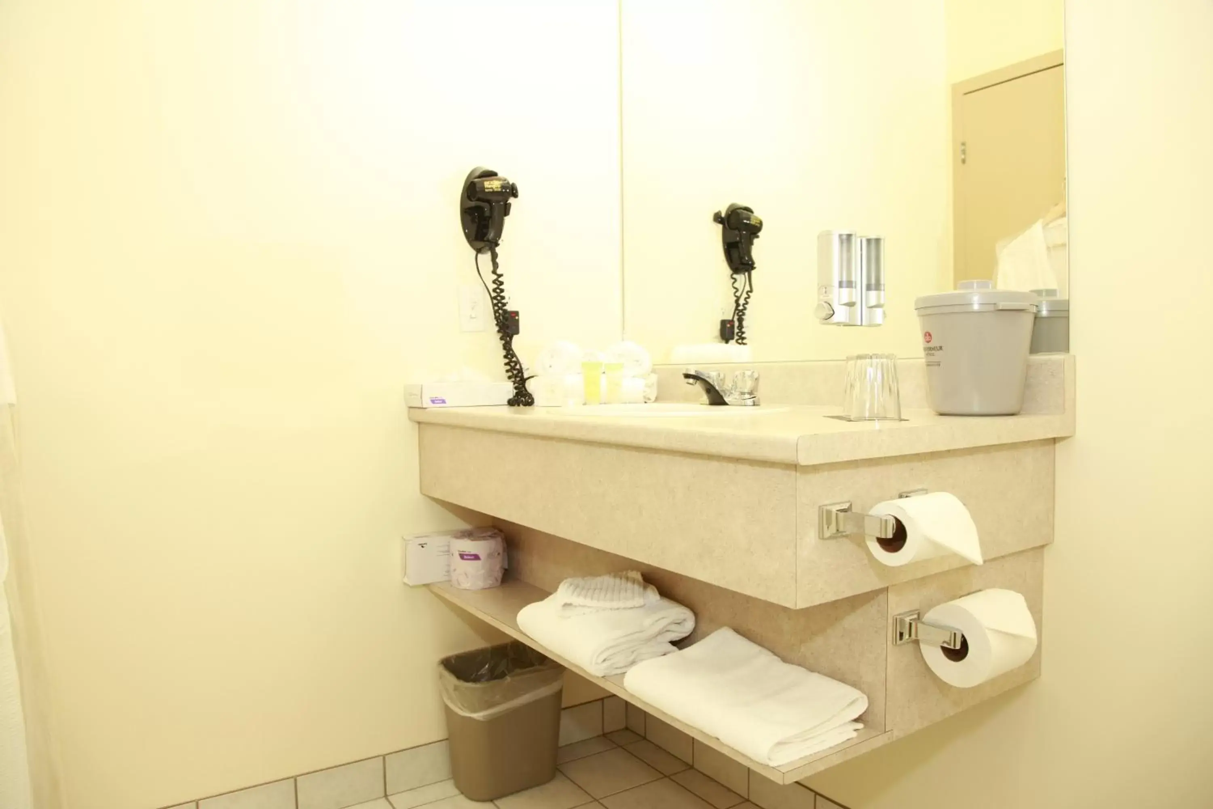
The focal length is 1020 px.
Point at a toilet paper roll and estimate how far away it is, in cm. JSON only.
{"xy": [983, 637], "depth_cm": 131.6}
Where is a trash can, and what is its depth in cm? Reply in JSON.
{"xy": [501, 718], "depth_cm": 194.9}
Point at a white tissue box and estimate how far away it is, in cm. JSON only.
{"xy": [457, 394], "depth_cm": 198.1}
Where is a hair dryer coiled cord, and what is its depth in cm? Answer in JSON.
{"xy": [505, 331], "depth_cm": 209.3}
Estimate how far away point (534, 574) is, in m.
2.060
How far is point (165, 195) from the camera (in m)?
1.796
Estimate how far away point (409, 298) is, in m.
2.025
